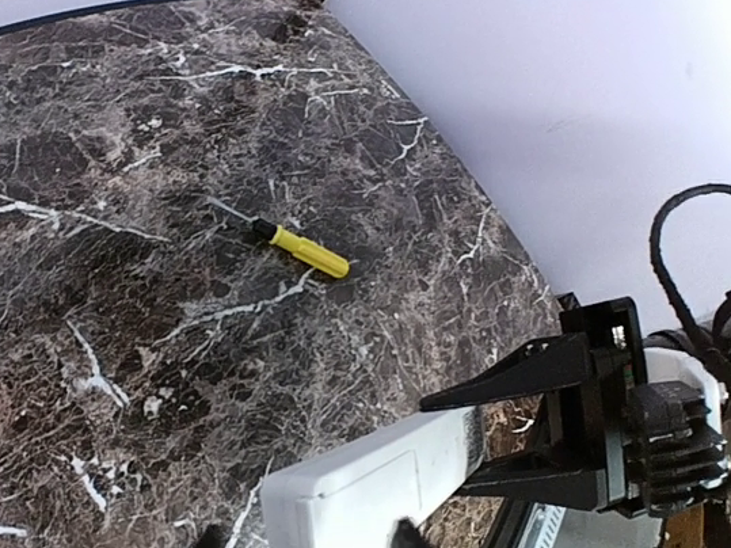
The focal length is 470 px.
- Would moving the gripper 0.15 m in its pointing direction leave it still before the screwdriver at pixel <305, 250>? Yes or no?
= Yes
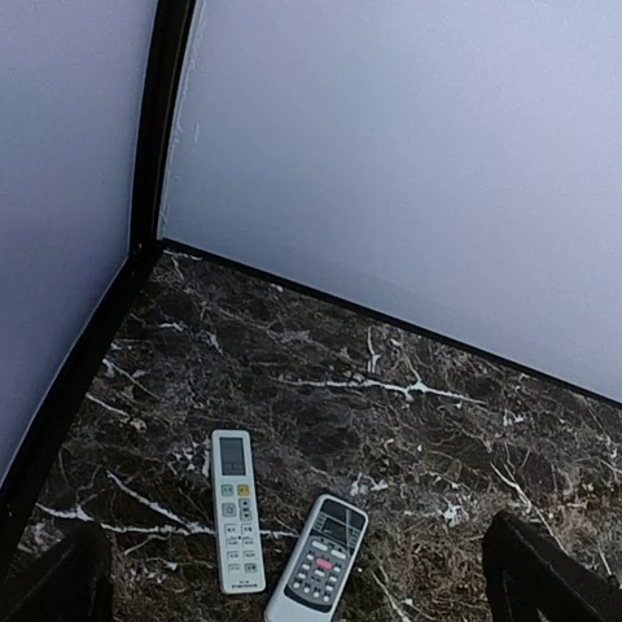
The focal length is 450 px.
- Would moving the gripper 0.07 m in its pointing direction leave it still before the long white remote control at pixel <309, 590>? Yes or no?
= Yes
